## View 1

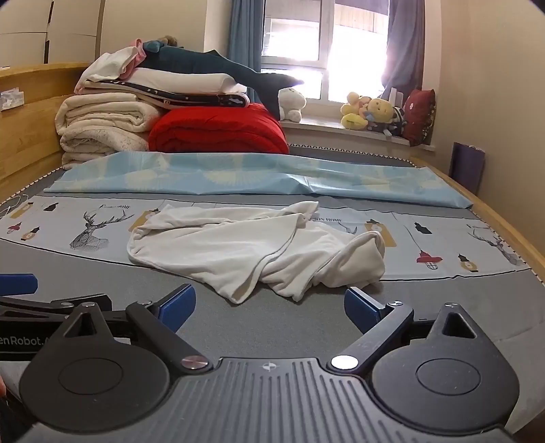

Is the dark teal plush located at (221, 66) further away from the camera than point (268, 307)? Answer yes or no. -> yes
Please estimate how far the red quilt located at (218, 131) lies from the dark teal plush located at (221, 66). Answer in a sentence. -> In the real scene, the red quilt located at (218, 131) and the dark teal plush located at (221, 66) are separated by 37.3 centimetres, point to point.
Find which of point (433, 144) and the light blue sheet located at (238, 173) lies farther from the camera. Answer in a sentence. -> For point (433, 144) versus the light blue sheet located at (238, 173), the deeper object is point (433, 144).
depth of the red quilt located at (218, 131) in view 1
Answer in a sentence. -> The photo places the red quilt located at (218, 131) in view 1 at a depth of 88.4 centimetres.
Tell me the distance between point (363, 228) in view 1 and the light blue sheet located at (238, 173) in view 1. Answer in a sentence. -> The estimated distance from the light blue sheet located at (238, 173) in view 1 to point (363, 228) in view 1 is 45.3 centimetres.
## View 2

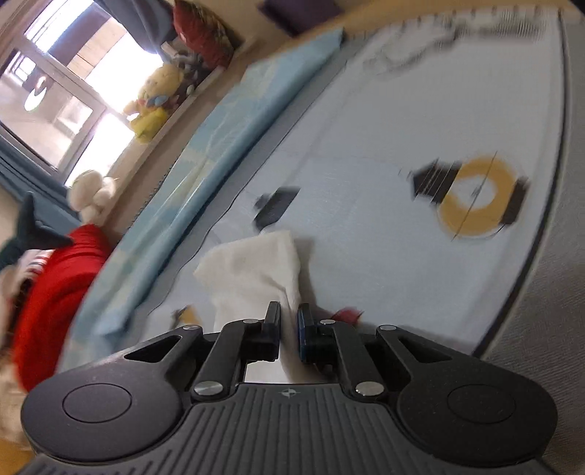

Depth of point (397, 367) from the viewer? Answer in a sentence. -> In camera coordinates, point (397, 367) has a depth of 6.7 centimetres.
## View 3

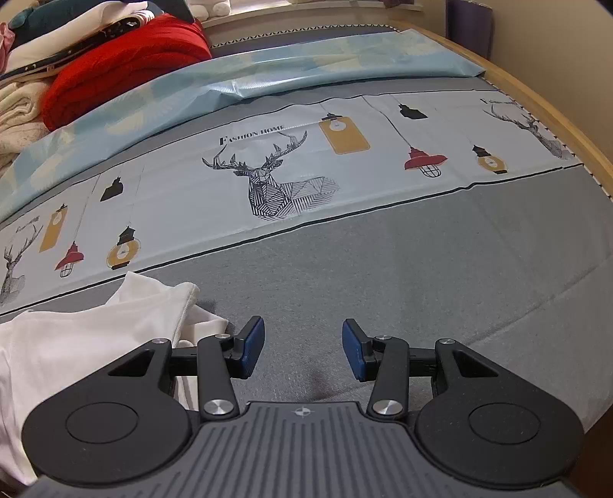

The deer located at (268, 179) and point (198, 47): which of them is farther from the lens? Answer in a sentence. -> Between the deer located at (268, 179) and point (198, 47), the more distant from the lens is point (198, 47).
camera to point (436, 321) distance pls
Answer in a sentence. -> From the look of it, point (436, 321) is 26.0 centimetres from the camera.
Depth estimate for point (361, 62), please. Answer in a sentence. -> From where the picture was taken, point (361, 62) is about 63.1 centimetres away.
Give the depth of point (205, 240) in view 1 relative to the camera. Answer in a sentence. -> The scene depth at point (205, 240) in view 1 is 52.1 centimetres.
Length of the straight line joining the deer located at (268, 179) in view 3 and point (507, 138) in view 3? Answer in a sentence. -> From the deer located at (268, 179) in view 3 to point (507, 138) in view 3 it is 46.9 centimetres.
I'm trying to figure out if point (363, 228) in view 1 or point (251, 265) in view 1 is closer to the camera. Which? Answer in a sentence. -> Of point (363, 228) in view 1 and point (251, 265) in view 1, nearest the camera position is point (251, 265) in view 1.
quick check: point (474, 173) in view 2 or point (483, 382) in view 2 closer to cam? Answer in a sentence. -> The nearer to the camera, of point (474, 173) in view 2 and point (483, 382) in view 2, is point (483, 382) in view 2.
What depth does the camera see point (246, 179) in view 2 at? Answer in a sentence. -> The camera is separated from point (246, 179) in view 2 by 35.9 centimetres.
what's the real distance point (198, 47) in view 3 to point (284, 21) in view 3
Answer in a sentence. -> A string stretched from point (198, 47) in view 3 to point (284, 21) in view 3 would measure 55.7 centimetres.
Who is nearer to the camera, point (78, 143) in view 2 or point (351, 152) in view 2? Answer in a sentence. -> Of point (351, 152) in view 2 and point (78, 143) in view 2, the one nearer the lens is point (351, 152) in view 2.
